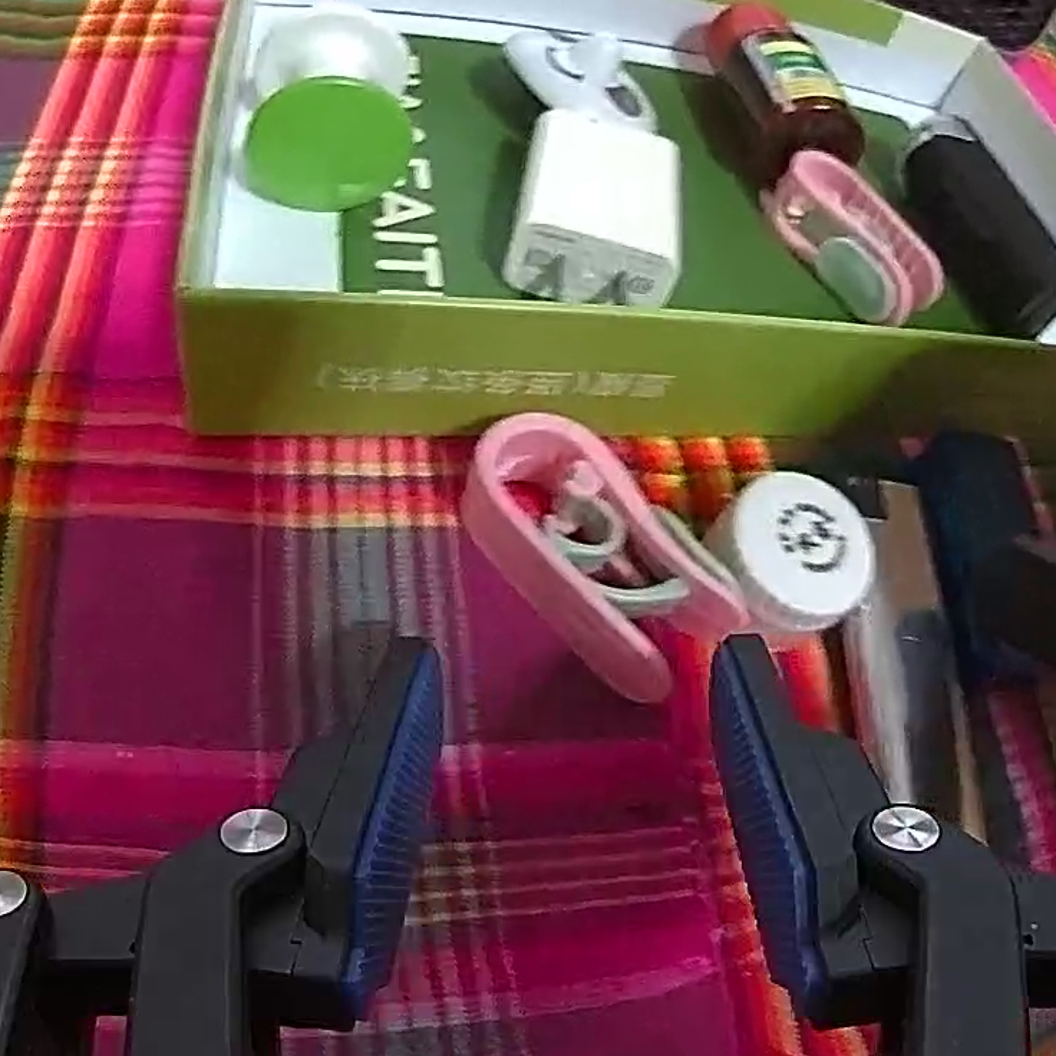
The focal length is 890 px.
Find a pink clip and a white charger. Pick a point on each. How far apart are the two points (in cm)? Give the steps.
Pink clip: at (543, 451), depth ≈ 14.0 cm
White charger: at (599, 211), depth ≈ 16.7 cm
Offset across the image ≈ 4.7 cm
Depth offset = 16.7 - 14.0 = 2.7 cm
Total distance = √(offset across the image² + depth offset²) = √(4.7² + 2.7²) = 5.4 cm
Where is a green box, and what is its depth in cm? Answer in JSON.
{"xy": [287, 347], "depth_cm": 12.4}
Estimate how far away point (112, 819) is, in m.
0.102
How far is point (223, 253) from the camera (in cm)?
16.0
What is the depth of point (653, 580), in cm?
13.7
